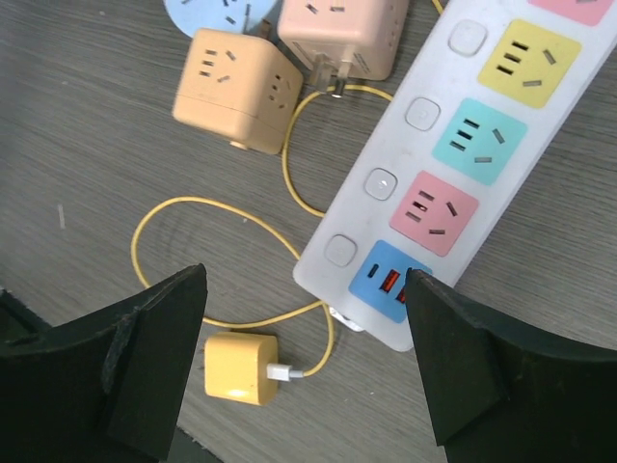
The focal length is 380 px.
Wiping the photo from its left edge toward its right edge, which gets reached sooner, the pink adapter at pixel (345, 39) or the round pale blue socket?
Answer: The round pale blue socket
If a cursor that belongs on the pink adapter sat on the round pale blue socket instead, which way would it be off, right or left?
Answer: Left
